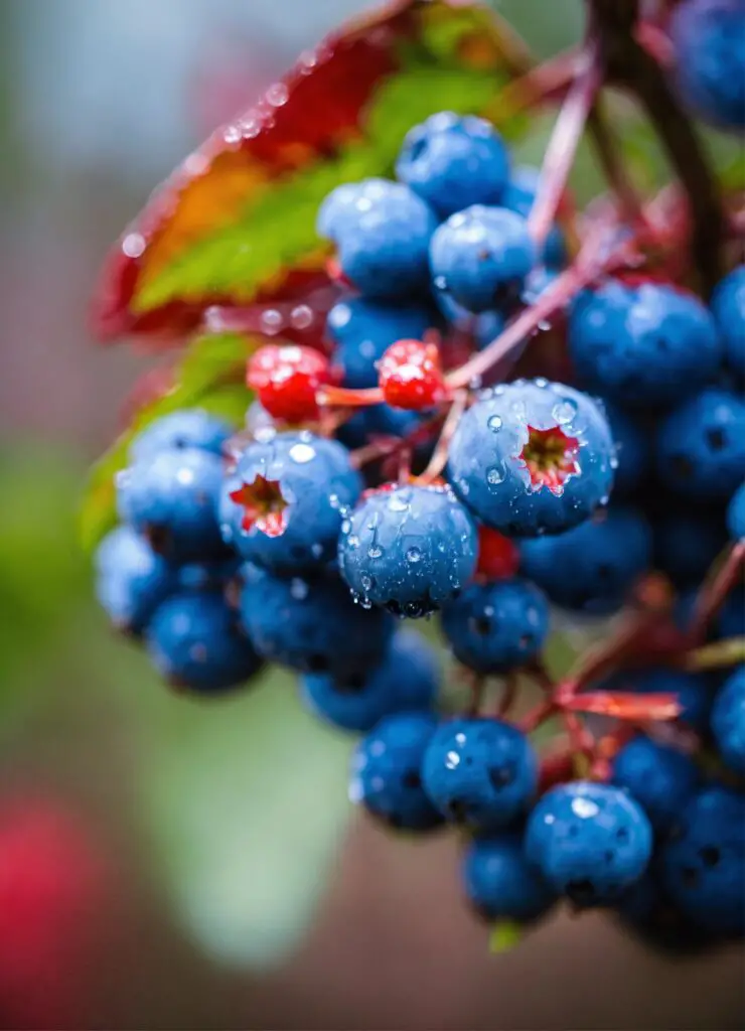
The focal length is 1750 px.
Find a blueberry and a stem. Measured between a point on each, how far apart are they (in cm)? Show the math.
Blueberry: pixel (533, 458), depth: about 13.6 cm
Stem: pixel (565, 143), depth: about 16.3 cm
Difference in the image plane: about 3.1 cm
Depth difference = 16.3 - 13.6 = 2.7 cm
Straight-line distance = sqrt(difference in the image plane^2 + depth difference^2) = sqrt(3.1^2 + 2.7^2) = 4.1 cm
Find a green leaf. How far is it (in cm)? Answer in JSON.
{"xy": [188, 389], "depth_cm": 17.2}
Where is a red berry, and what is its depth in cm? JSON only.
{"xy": [288, 381], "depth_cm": 14.5}
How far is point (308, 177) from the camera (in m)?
0.173
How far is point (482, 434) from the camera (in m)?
0.136
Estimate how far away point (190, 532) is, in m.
0.152
